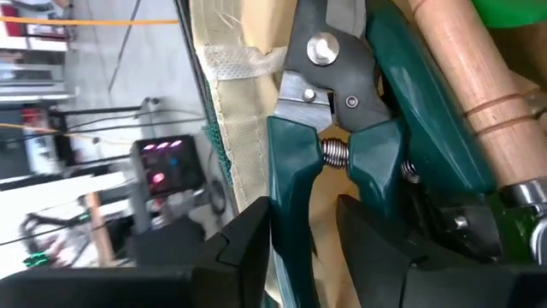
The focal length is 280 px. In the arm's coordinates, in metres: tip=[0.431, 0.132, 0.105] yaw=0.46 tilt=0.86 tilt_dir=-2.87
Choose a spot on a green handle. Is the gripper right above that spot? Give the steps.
Green handle: pixel (377, 144)
Going straight down, the gripper lands at: (313, 200)
Gap right in the image ~ 0.025 m
Gap up in the image ~ 0.026 m
Image right, in the arm's axes = (cos(yaw), sin(yaw)) = (cos(0.46), sin(0.46)) = (0.896, 0.444)
Image up, in the arm's axes = (-sin(yaw), cos(yaw)) = (-0.444, 0.896)
Move = gap right * image right + gap up * image up = 0.025 * (0.896, 0.444) + 0.026 * (-0.444, 0.896) = (0.011, 0.034) m
Goal = tip + move = (0.431, 0.132) + (0.011, 0.034) = (0.442, 0.166) m
Distance to move = sqrt(0.011**2 + 0.034**2) = 0.036 m
Lined up (within 0.02 m)? 0.036 >= 0.02, so no
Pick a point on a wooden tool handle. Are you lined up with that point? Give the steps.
Wooden tool handle: pixel (466, 54)
Going straight down, the gripper lands at: (313, 200)
Gap right in the image ~ 0.045 m
Gap up in the image ~ 0.054 m
Image right, in the arm's axes = (cos(yaw), sin(yaw)) = (cos(0.46), sin(0.46)) = (0.896, 0.444)
Image up, in the arm's axes = (-sin(yaw), cos(yaw)) = (-0.444, 0.896)
Move = gap right * image right + gap up * image up = 0.045 * (0.896, 0.444) + 0.054 * (-0.444, 0.896) = (0.016, 0.068) m
Goal = tip + move = (0.431, 0.132) + (0.016, 0.068) = (0.447, 0.200) m
Distance to move = sqrt(0.016**2 + 0.068**2) = 0.070 m
Lined up (within 0.02 m)? 0.070 >= 0.02, so no
